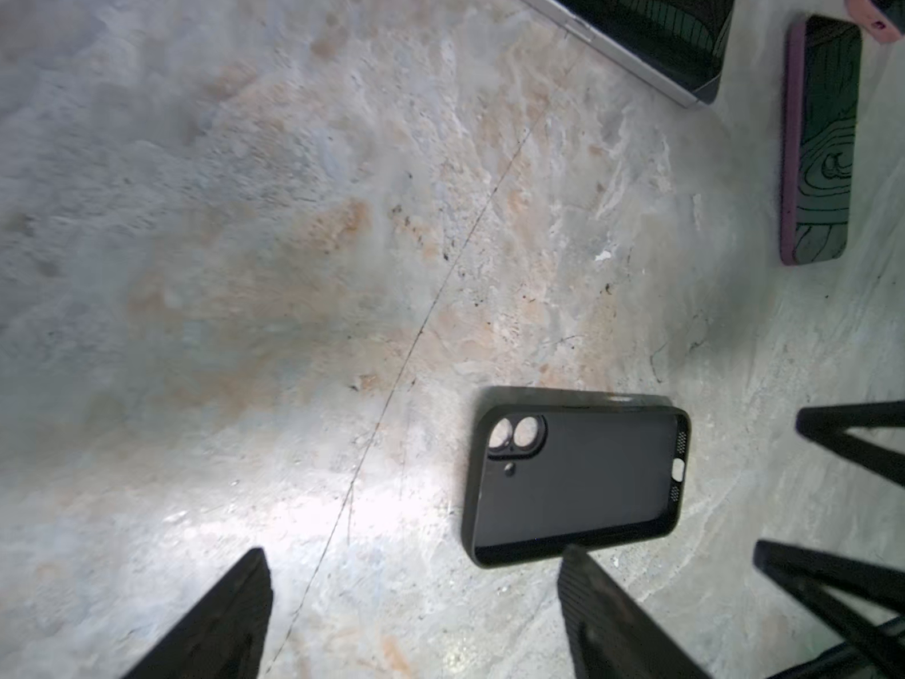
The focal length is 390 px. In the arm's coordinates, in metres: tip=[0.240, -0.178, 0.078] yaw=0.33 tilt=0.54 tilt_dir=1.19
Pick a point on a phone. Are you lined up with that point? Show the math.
Phone: at (822, 41)
Where the gripper would land: (344, 465)
Offset right in the image: about 0.309 m
Offset up in the image: about 0.224 m
Image right, in the arm's axes = (cos(yaw), sin(yaw)) = (cos(0.33), sin(0.33)) = (0.946, 0.324)
Image up, in the arm's axes = (-sin(yaw), cos(yaw)) = (-0.324, 0.946)
Move = offset right * image right + offset up * image up = 0.309 * (0.946, 0.324) + 0.224 * (-0.324, 0.946) = (0.220, 0.312) m
Goal = tip + move = (0.240, -0.178) + (0.220, 0.312) = (0.460, 0.134) m
Length of the move = sqrt(0.220^2 + 0.312^2) = 0.382 m
Lined up (within 0.02 m)? 0.382 >= 0.02, so no
